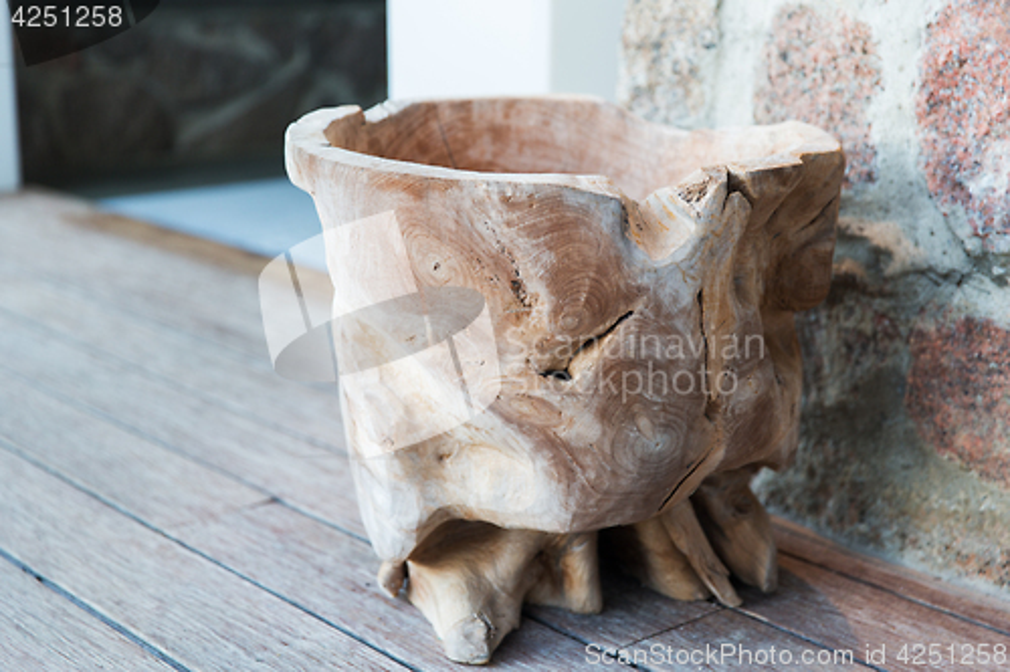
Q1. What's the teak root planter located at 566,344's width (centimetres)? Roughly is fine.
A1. 35 centimetres

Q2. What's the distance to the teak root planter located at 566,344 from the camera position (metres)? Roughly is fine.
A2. 1.04 metres

